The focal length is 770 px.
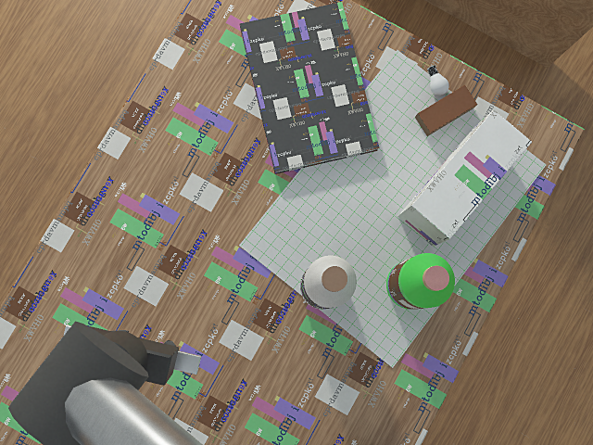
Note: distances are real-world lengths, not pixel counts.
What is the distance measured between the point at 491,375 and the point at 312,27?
0.936m

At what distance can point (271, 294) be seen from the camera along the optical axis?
42.86 inches

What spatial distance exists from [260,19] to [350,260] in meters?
0.373

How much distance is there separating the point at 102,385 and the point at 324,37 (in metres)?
0.753

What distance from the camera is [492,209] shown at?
3.659 ft

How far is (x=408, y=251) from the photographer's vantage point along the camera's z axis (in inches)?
43.40

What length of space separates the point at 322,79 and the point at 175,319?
15.80 inches

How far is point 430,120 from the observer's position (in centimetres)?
110.4

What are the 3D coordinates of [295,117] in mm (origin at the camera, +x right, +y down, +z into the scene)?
(-2, -150, 1102)

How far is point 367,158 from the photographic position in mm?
1117

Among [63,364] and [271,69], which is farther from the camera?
[271,69]

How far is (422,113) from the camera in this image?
1.105 metres

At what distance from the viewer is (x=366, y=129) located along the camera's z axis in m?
1.104

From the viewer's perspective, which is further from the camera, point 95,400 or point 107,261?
point 107,261

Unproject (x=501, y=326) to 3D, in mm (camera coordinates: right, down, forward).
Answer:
(455, 231, 1708)

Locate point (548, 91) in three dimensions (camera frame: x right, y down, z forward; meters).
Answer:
(0.583, -0.304, 1.783)

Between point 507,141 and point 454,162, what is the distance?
77 millimetres

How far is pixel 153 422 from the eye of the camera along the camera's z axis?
45.5 cm

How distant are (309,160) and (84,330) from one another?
0.623m

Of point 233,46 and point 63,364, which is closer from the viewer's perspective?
point 63,364

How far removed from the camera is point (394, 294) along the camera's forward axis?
3.435 feet
